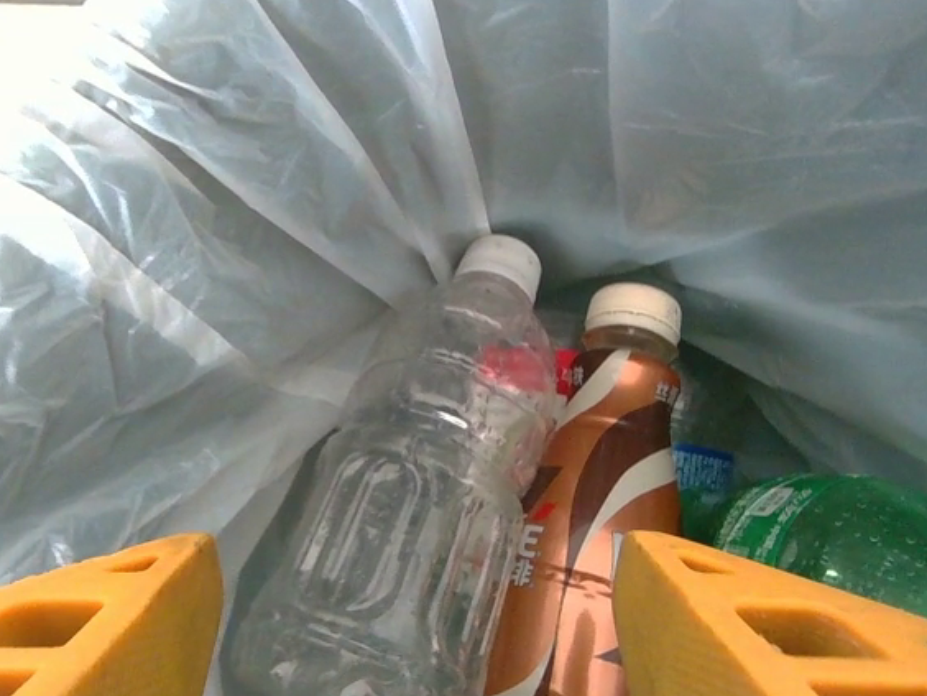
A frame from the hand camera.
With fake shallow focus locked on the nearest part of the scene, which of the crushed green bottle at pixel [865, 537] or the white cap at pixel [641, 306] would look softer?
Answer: the white cap
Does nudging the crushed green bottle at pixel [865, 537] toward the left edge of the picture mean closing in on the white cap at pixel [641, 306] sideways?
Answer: yes
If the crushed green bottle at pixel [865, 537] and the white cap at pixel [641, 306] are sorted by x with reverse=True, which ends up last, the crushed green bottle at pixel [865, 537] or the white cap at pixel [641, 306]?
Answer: the white cap
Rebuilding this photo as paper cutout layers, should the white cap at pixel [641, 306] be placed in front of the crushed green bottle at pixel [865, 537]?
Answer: no
